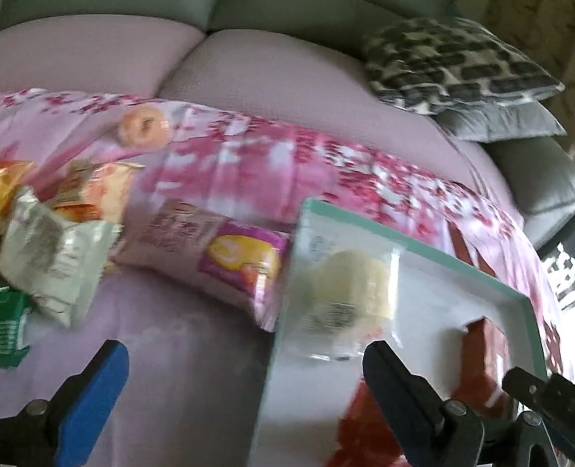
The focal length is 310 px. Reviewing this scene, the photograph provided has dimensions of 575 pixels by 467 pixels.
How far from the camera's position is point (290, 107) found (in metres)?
0.408

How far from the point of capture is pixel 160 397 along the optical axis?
0.136 metres

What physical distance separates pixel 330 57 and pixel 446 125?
0.306 meters

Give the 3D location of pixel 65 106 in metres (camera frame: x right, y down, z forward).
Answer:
(-0.243, -0.154, 0.261)

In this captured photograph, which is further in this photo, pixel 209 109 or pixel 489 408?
pixel 209 109

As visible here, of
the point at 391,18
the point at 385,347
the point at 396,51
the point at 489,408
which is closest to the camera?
the point at 385,347

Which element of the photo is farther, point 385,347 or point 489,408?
point 489,408

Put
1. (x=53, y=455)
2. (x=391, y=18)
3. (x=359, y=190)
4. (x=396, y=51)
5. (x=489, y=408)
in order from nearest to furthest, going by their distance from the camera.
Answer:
1. (x=53, y=455)
2. (x=489, y=408)
3. (x=359, y=190)
4. (x=396, y=51)
5. (x=391, y=18)

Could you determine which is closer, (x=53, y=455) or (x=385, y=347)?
(x=53, y=455)

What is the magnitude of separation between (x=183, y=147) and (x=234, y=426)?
0.780ft

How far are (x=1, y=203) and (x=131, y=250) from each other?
0.380 ft

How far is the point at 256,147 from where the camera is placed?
11.94 inches

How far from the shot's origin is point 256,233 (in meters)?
0.175

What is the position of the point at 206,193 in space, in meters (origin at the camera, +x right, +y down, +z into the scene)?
(-0.064, -0.033, 0.239)

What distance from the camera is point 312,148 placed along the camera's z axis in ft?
1.098

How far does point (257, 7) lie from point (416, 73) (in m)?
0.507

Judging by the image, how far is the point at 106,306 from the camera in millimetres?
156

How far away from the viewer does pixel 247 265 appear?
162mm

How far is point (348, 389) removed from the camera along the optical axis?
0.568 feet

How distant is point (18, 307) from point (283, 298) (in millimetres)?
150

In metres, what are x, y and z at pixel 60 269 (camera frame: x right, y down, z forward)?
(-0.119, 0.017, 0.129)

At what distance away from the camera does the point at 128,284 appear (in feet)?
0.559

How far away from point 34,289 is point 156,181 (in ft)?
0.446
